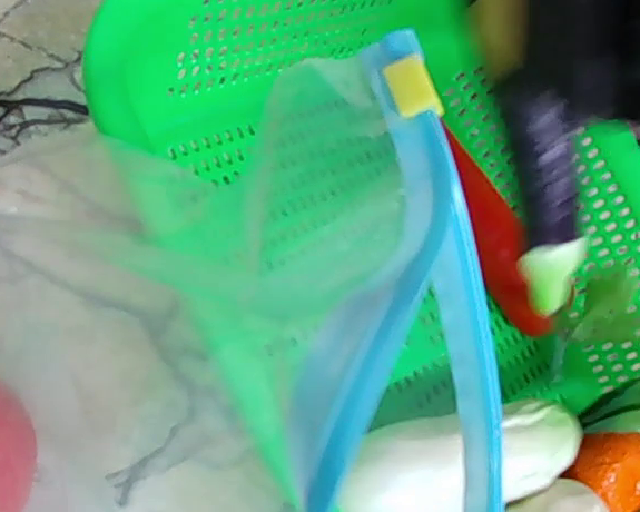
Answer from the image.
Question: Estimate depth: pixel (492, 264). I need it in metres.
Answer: That's 0.403 metres.

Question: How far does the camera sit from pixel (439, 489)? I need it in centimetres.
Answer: It's 30.9 centimetres away.

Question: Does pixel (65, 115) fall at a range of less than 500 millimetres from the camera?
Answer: Yes.

